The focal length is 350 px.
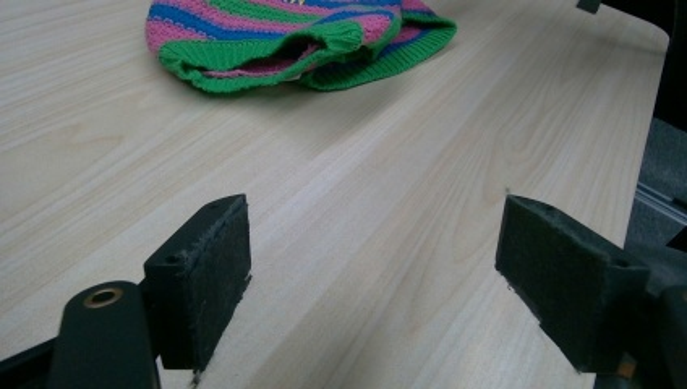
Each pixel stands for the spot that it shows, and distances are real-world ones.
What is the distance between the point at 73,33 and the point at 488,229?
0.914ft

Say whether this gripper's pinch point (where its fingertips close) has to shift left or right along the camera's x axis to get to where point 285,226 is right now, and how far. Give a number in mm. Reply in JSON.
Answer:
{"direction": "left", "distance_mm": 36}

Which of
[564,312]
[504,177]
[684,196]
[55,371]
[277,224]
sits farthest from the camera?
[684,196]

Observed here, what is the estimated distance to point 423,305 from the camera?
0.489 ft

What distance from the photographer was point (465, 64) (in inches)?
10.50

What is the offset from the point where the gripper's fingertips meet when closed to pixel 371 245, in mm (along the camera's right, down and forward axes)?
(3, 16, 49)

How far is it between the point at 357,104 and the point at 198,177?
10.5cm

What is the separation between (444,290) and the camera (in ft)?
0.51

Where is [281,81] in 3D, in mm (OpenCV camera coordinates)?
(-40, -72, 223)

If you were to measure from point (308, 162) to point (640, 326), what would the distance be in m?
0.15

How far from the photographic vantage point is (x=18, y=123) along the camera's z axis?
0.17m

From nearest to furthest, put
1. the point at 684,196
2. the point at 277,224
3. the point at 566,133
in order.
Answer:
the point at 277,224 < the point at 566,133 < the point at 684,196

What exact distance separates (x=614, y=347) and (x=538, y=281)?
18 millimetres

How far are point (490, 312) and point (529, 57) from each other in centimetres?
23.0

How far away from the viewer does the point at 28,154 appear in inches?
6.51

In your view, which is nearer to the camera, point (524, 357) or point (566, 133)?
point (524, 357)

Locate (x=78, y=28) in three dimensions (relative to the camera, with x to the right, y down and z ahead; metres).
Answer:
(-0.173, -0.109, 0.228)

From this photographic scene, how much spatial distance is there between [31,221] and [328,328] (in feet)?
0.43

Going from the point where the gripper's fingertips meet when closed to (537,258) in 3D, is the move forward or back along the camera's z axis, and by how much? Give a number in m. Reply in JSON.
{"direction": "back", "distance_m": 0.036}

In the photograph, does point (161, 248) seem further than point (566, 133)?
No

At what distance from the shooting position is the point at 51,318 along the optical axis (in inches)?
4.97

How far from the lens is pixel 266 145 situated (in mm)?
190

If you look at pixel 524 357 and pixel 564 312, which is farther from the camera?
pixel 524 357

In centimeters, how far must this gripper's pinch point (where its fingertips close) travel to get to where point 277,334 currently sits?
6.1

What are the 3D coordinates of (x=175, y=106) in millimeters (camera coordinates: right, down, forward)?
(-95, -50, 198)

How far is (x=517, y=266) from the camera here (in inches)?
3.29

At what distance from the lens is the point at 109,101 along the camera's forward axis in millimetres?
193
